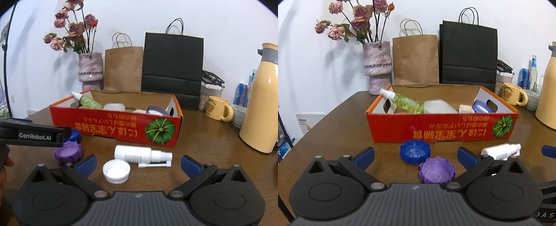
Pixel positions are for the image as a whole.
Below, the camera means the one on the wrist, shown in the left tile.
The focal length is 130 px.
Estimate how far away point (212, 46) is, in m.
0.487
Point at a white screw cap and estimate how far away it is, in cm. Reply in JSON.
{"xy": [116, 171], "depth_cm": 18.0}
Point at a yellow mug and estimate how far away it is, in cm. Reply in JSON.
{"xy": [218, 110], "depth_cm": 43.0}
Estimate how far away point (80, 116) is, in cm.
27.5
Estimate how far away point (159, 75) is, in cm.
51.2
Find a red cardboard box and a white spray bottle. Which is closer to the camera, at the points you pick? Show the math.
Red cardboard box: at (114, 127), depth: about 27.2 cm
White spray bottle: at (141, 155), depth: about 20.9 cm
Comparison: 20.9 < 27.2
Answer: white spray bottle
